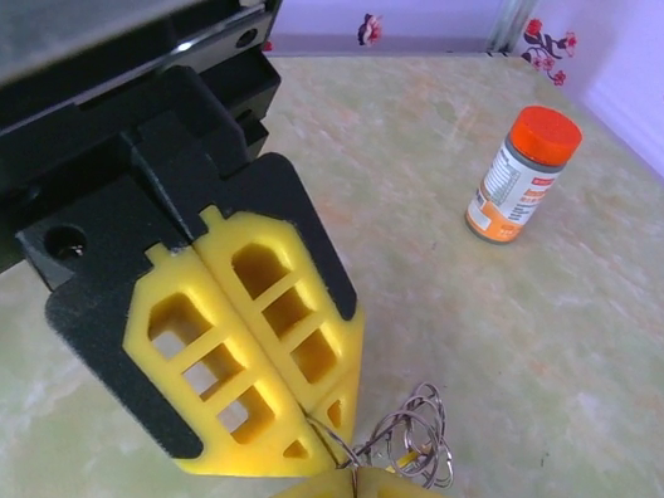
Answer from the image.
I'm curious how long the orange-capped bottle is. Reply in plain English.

Approximately 4.6 in.

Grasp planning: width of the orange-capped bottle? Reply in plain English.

About 1.9 in, judging by the image.

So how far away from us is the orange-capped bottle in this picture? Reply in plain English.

About 14.2 in from the camera.

